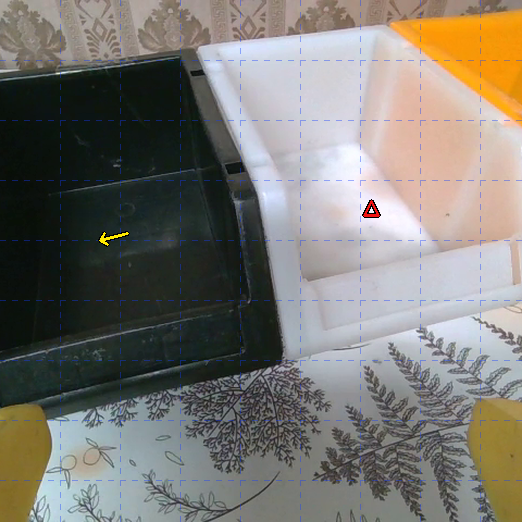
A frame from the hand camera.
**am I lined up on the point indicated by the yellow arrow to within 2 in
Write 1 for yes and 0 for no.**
0

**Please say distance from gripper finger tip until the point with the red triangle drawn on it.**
8 in

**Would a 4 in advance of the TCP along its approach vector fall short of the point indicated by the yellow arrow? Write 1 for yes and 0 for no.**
1

